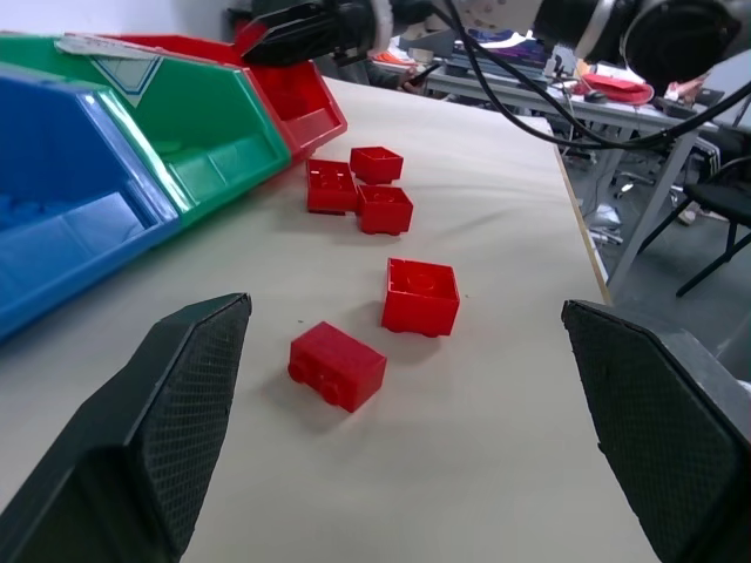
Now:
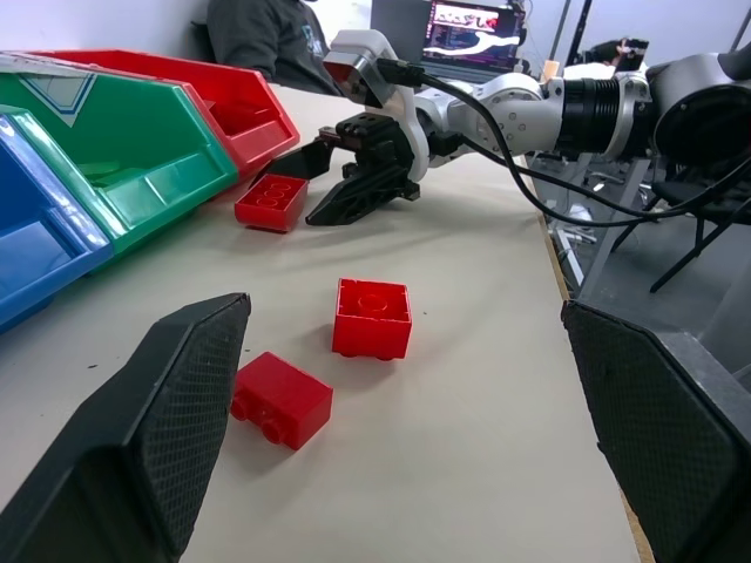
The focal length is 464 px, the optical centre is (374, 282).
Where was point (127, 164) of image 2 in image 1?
[189, 144]
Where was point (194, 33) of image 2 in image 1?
[230, 19]
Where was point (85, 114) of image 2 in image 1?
[149, 95]
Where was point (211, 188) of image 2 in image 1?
[265, 169]
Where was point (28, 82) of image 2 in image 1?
[99, 64]
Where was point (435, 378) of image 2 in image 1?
[479, 356]
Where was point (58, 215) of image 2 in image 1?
[135, 187]
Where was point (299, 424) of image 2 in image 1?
[356, 388]
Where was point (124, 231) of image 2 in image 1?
[191, 206]
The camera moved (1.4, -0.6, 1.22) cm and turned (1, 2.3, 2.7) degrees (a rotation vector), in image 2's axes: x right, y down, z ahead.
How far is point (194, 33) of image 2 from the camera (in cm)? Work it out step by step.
In image 1: (230, 19)
Lens distortion: small
With the camera's turn undone = (230, 19) rotated by (-1, -2.3, -2.7) degrees = (199, 34)
Disparity in x = 199 - 194 = 5 px, too small to triangulate
Estimated depth ≈ 107.8 cm
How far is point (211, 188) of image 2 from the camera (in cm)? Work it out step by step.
In image 1: (265, 169)
Lens distortion: small
With the camera's turn undone = (265, 169) rotated by (-1, -2.3, -2.7) degrees = (241, 182)
Disparity in x = 241 - 211 = 30 px
Pixels from centre = 241 - 374 = -133 px
Depth = (focal length × move right - pixels from centre × move ahead) / disparity = (464 × 1.4 - (-133) × 1.22) / 30 = (649.6 - (-162.26)) / 30 = 811.86 / 30 = 27.1 cm
